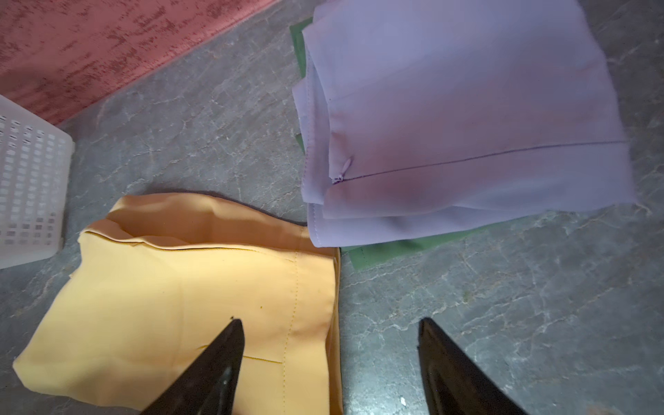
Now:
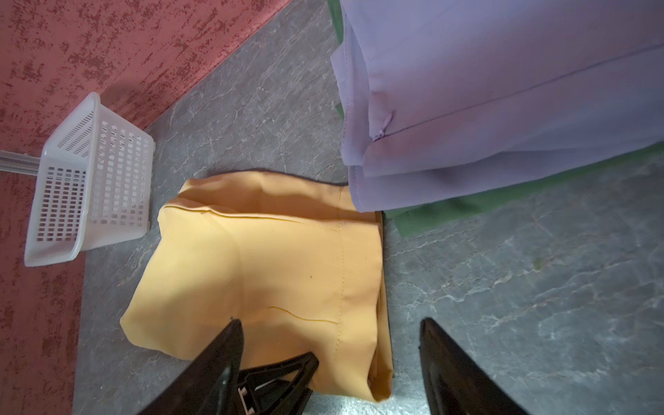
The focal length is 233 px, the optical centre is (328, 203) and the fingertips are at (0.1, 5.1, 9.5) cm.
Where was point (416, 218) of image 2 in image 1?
[368, 252]
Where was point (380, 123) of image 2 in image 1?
[340, 167]
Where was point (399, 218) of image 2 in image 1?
[354, 252]
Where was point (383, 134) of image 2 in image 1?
[342, 178]
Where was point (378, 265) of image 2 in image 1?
[331, 299]
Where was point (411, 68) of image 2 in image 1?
[370, 117]
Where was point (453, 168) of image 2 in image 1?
[403, 216]
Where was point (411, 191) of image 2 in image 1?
[366, 232]
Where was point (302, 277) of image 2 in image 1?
[251, 309]
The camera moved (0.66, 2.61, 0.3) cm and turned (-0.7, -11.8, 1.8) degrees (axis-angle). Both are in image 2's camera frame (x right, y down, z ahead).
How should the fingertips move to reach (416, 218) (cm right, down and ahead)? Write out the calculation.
Match in image 1: (368, 252)
Lens distortion: small, but non-square pixels can throw off triangulation
Depth by eye ≈ 19.8 cm
Right of the camera = (x - centre x) × depth / focal length = (416 - 328) × 19.8 / 233 = 7.5 cm
Down from the camera = (y - centre y) × depth / focal length = (218 - 203) × 19.8 / 233 = 1.3 cm
Offset = (right, down, depth) - fingertips = (7.5, 1.3, 19.8) - (0.1, 5.1, 9.5) = (7.4, -3.8, 10.3) cm
Would the fingertips close on that exact spot? no
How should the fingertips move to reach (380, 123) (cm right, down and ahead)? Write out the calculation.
Match in image 1: (340, 167)
Lens distortion: small, but non-square pixels can throw off triangulation
Depth by eye ≈ 17.5 cm
Right of the camera ≈ 3.9 cm
Down from the camera ≈ -5.5 cm
Offset = (right, down, depth) - fingertips = (3.9, -5.5, 17.5) - (0.1, 5.1, 9.5) = (3.8, -10.6, 8.0) cm
Would the fingertips close on that exact spot? no
